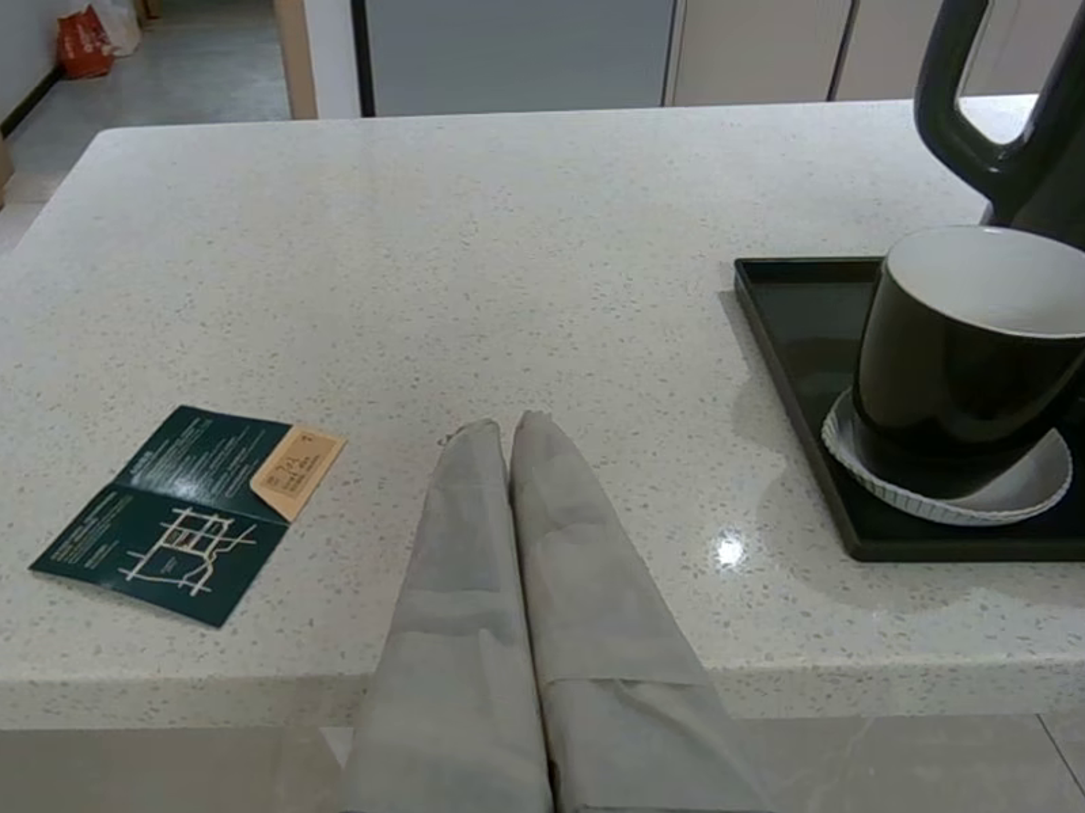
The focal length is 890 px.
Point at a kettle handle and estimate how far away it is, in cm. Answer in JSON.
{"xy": [970, 154], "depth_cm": 42.6}
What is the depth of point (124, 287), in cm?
57.4
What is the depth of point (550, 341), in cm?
51.4
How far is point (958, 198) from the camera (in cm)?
62.7
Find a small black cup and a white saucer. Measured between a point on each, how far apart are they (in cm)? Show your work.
Small black cup: pixel (1000, 303), depth ≈ 36.7 cm
White saucer: pixel (1030, 486), depth ≈ 38.3 cm
Difference in the image plane ≈ 8.0 cm
Depth difference = 38.3 - 36.7 = 1.6 cm
Distance = √(difference in the image plane² + depth difference²) = √(8.0² + 1.6²) = 8.2 cm
